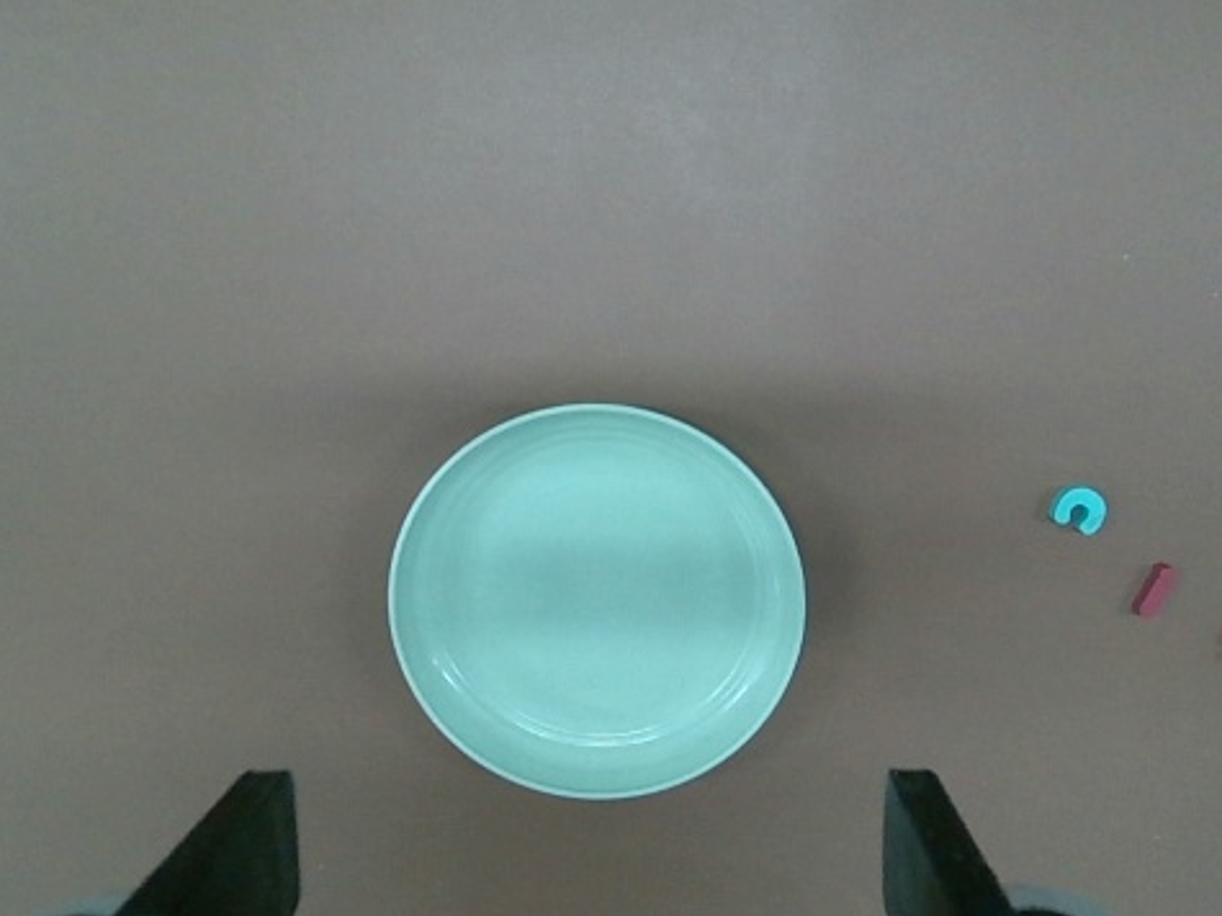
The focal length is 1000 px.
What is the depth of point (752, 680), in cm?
48.7
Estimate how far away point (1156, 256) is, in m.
0.47
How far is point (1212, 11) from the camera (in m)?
0.45
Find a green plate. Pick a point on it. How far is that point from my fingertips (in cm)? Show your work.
Where the fingertips would meet: pixel (593, 792), depth ~ 16.4 cm
Green plate: pixel (600, 572), depth ~ 49.2 cm
Ahead = object depth - fingertip depth = 49.2 - 16.4 = 32.8 cm
Right of the fingertips ~ -1.7 cm
Down from the fingertips ~ 1.5 cm
Total distance = sqrt(ahead**2 + right**2 + down**2) = sqrt(32.8**2 + (-1.7)**2 + 1.5**2) = 32.9 cm
